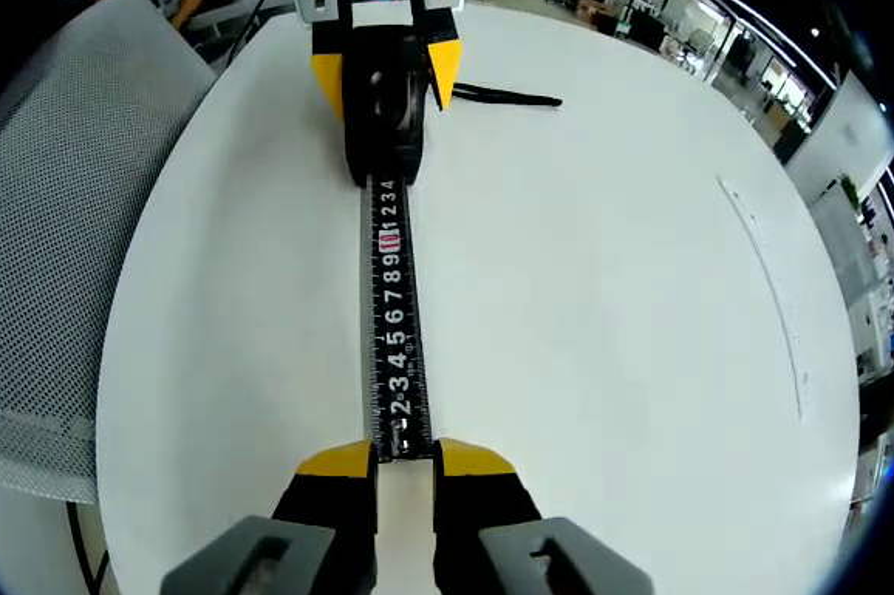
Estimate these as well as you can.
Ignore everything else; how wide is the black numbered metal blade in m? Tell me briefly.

0.024 m, roughly.

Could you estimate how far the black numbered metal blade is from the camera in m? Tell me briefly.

Maybe 0.129 m.

